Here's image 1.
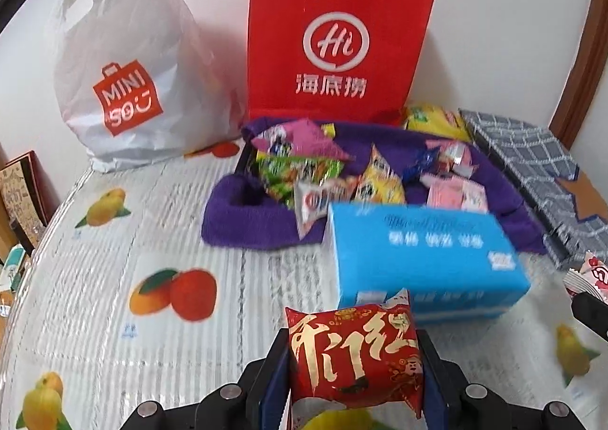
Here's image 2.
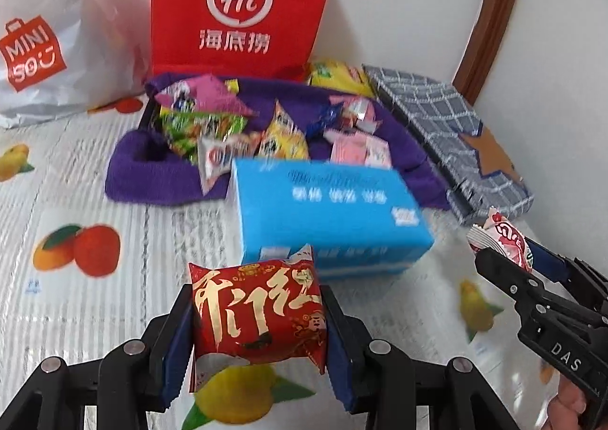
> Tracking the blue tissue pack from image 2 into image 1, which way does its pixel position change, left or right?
right
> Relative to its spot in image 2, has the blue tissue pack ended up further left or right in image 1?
right
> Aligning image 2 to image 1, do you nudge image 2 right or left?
right
